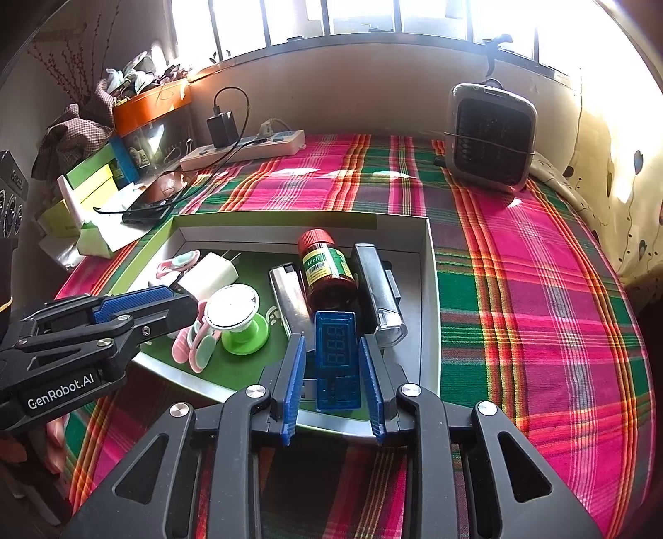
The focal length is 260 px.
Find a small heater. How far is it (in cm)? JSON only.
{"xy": [489, 141], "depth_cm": 22.5}
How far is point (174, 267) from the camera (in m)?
0.186
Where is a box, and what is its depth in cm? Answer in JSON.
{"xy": [265, 238], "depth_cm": 21.5}
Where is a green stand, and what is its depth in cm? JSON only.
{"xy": [247, 341], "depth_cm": 15.0}
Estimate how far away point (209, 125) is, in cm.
37.5
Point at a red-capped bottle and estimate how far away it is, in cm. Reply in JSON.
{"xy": [330, 283], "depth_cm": 14.4}
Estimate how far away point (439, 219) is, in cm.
22.8
